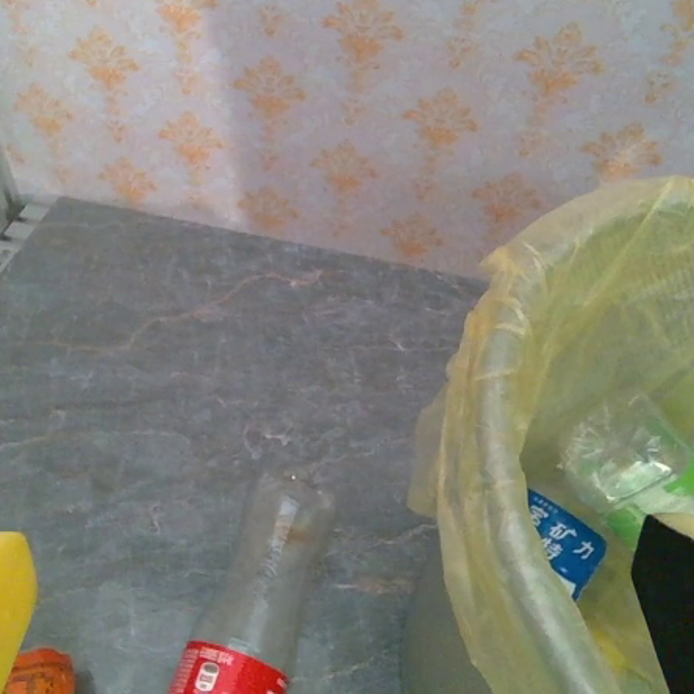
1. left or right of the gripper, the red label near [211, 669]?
left
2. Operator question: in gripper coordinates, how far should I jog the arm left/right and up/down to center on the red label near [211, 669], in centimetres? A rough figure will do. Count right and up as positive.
-6, -23
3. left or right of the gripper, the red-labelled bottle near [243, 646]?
left
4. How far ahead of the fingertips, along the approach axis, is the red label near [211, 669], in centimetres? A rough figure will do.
14
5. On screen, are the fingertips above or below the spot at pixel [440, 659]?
above
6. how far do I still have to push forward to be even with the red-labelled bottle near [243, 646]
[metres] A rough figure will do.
0.15
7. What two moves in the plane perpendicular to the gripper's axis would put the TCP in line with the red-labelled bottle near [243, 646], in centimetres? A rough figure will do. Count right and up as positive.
-5, -23
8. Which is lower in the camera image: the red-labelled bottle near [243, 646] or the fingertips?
the red-labelled bottle near [243, 646]
